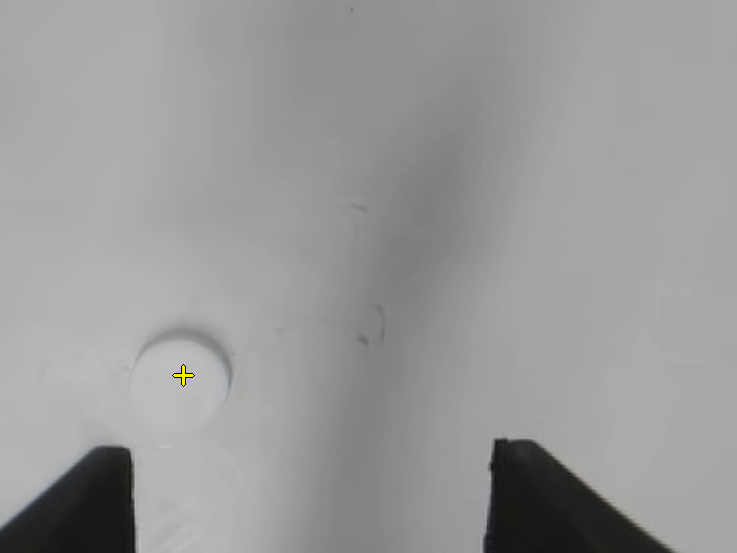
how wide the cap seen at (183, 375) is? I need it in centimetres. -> about 4.2 cm
